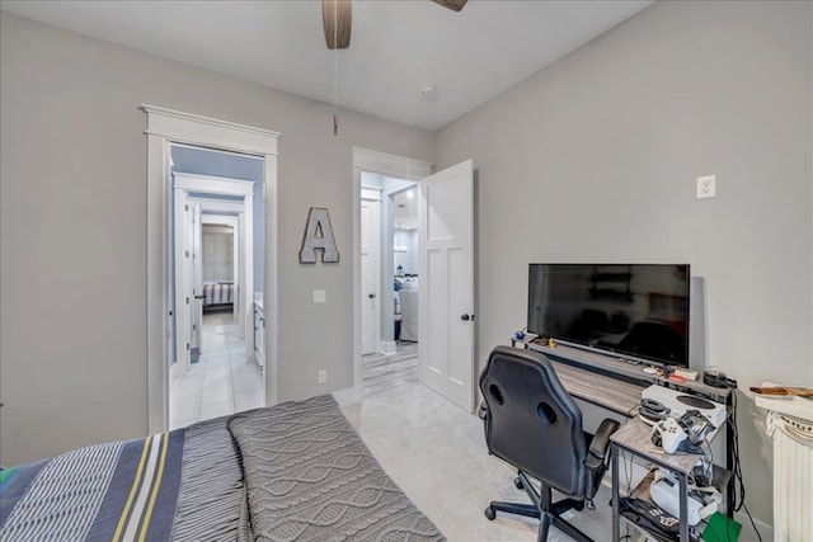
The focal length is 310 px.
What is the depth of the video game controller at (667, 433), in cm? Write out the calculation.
Edges: (655, 424), (680, 444)
Real span ~ 12.2 cm
Span in the image = sqrt((680 - 655)**2 + (444 - 424)**2) = 32 px
Depth = focal length * real span / span in the image = 310 * 12.2 / 32 = 118.2 cm
